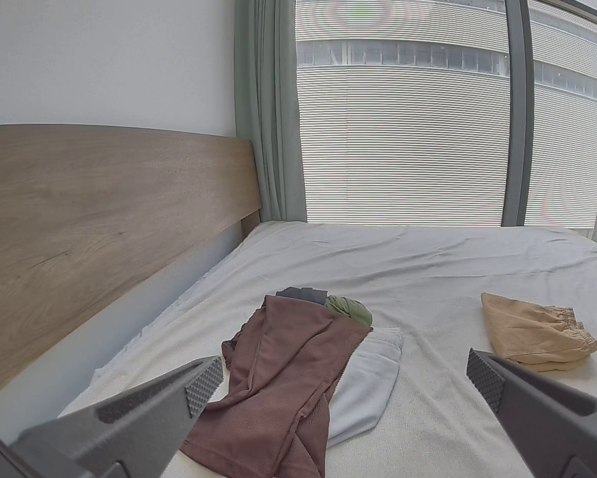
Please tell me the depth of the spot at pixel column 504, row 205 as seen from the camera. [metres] 1.374 metres
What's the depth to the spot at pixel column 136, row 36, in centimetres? 60.0 centimetres
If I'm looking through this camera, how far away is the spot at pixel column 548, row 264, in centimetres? 74.6 centimetres
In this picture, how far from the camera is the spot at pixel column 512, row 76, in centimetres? 111.7 centimetres
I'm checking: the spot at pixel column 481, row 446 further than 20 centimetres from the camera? Yes
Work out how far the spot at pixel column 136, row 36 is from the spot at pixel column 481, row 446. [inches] 48.3 inches
